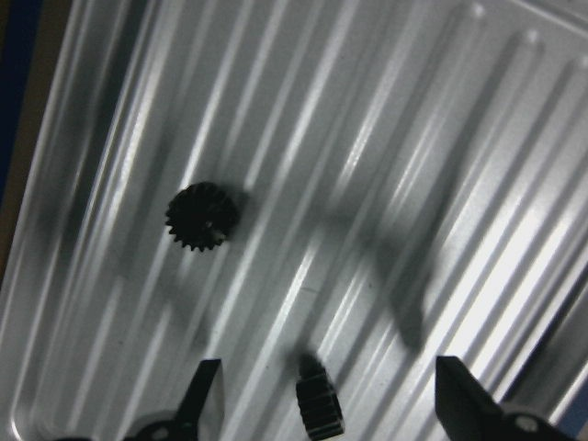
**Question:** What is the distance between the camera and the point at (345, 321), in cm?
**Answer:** 16 cm

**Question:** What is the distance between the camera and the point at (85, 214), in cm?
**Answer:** 15 cm

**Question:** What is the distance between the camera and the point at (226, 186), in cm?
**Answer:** 15 cm

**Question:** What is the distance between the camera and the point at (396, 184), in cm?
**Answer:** 15 cm

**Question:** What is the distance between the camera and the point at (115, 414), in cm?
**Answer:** 17 cm

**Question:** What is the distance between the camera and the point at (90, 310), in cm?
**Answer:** 16 cm

